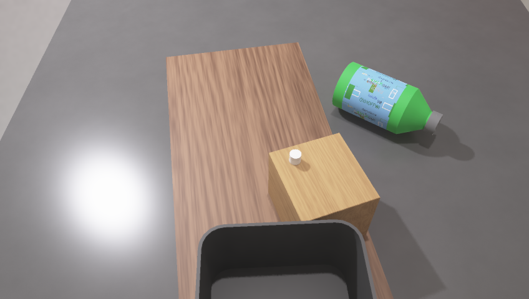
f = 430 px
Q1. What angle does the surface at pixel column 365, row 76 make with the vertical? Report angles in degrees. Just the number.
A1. 81

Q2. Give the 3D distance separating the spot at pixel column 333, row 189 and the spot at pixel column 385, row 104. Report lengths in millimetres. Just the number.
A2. 175

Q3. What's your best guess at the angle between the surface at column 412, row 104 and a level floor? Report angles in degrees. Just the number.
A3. 44

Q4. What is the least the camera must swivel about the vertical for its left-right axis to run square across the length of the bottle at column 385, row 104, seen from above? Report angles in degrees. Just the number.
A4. 55

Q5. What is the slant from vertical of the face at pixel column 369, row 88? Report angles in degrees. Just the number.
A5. 57

